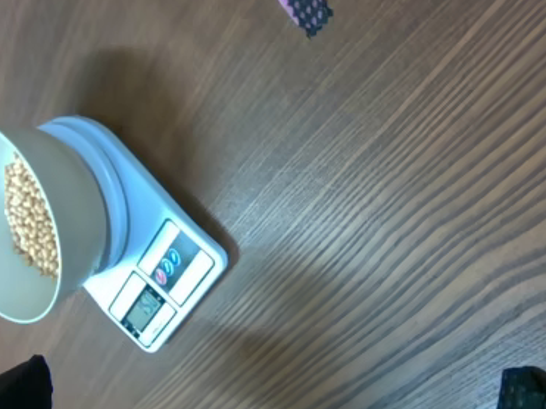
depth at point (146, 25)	38.1 cm
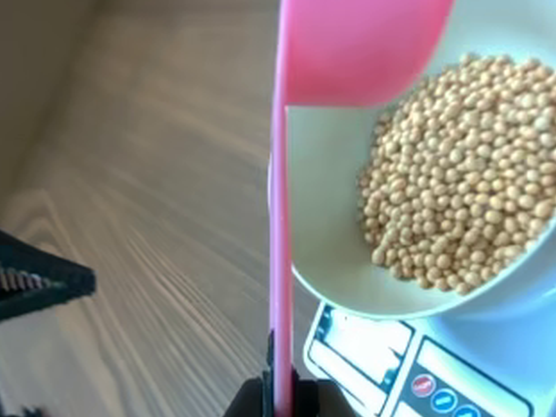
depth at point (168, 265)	54.4 cm
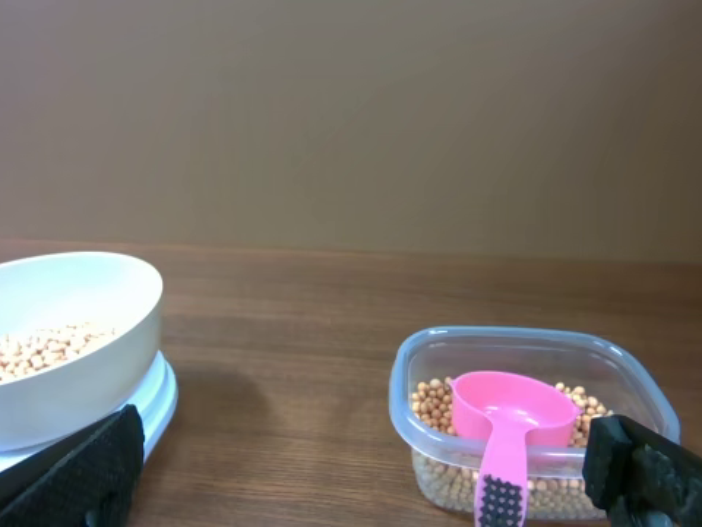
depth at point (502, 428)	24.5 cm
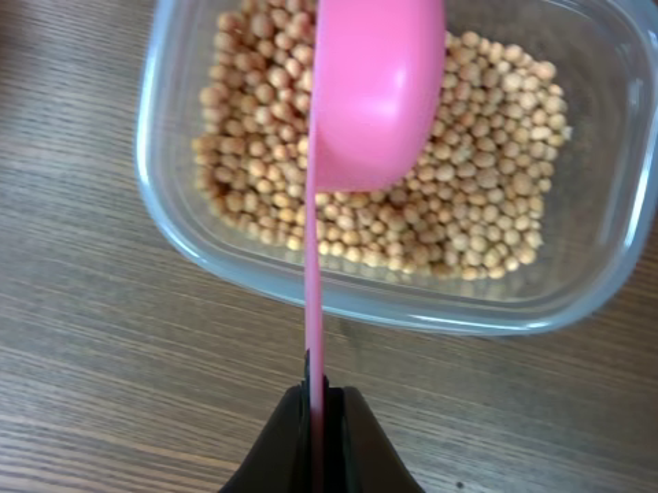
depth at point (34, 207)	20.2 cm
